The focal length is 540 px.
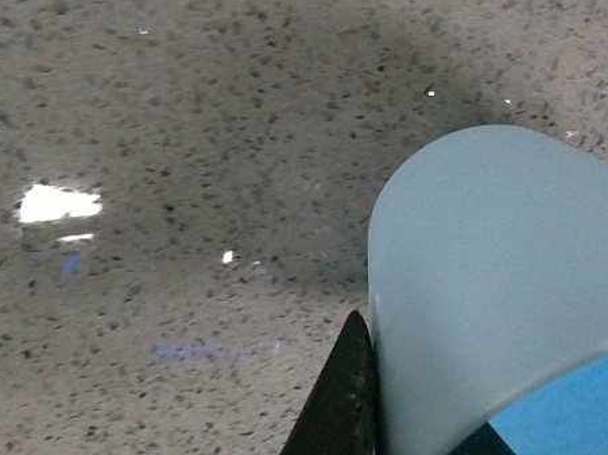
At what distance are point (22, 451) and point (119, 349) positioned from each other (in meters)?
0.040

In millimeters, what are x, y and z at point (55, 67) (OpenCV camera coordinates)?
(-59, -38, 130)

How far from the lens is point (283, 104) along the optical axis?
0.146 metres

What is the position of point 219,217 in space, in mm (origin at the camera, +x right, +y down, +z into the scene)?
(-23, -3, 149)

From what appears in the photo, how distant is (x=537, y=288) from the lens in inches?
2.76

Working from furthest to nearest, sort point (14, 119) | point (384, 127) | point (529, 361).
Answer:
point (384, 127)
point (14, 119)
point (529, 361)

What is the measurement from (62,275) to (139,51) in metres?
0.061

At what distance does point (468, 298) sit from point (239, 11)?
98 mm

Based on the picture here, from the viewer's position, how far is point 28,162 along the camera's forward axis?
0.437ft

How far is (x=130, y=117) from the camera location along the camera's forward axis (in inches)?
5.39

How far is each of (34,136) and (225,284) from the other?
0.203 ft

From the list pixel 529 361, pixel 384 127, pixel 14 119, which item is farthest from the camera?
pixel 384 127

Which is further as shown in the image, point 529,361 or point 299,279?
point 299,279

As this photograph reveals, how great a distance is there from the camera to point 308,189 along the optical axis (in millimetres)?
153

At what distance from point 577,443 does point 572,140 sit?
96mm

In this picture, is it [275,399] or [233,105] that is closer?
[233,105]

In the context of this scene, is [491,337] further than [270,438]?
No

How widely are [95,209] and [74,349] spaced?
0.130ft

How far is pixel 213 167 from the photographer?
14.5cm

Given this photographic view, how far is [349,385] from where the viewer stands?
0.077 metres

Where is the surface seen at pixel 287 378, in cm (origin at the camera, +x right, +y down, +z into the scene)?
(-0.5, 4.7, 16.6)

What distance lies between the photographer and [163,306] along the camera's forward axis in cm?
15.1

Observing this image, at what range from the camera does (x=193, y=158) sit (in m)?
0.143
